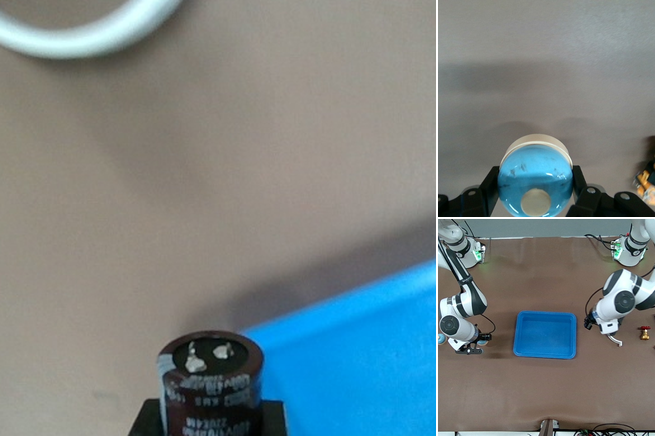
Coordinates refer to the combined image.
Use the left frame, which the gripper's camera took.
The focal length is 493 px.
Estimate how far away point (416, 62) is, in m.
0.246
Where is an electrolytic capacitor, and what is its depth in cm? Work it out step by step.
Location: (208, 423)
Opposite edges: (164, 423), (261, 423)
Span in the image = 261 - 164 = 97 px
Real span ≈ 2.8 cm
Distance = focal length · real span / span in the image = 493 · 2.8 / 97 = 14.2 cm
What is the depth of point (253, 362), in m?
0.139
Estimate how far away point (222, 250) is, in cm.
30.1
